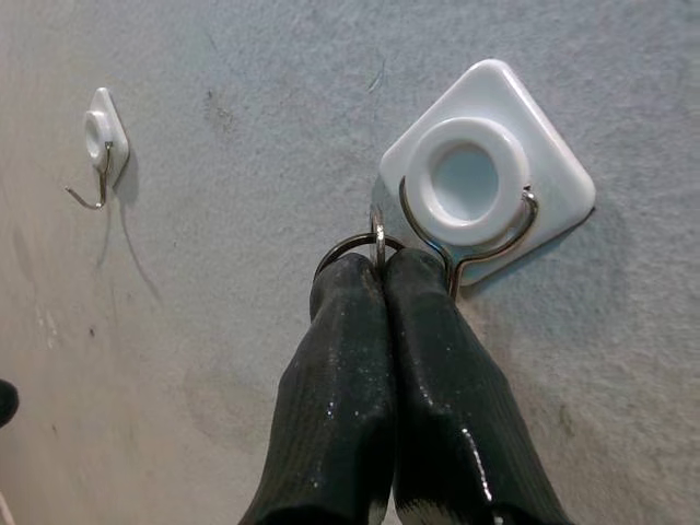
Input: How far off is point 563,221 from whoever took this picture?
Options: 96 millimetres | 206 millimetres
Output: 96 millimetres
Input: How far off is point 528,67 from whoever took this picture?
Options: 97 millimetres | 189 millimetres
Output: 97 millimetres
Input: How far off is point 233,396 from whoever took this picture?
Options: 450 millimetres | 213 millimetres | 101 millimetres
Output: 213 millimetres
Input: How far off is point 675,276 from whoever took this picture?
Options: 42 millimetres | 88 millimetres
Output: 88 millimetres
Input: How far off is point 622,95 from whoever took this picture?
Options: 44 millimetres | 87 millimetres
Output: 87 millimetres
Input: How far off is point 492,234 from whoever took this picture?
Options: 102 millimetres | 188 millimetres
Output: 102 millimetres
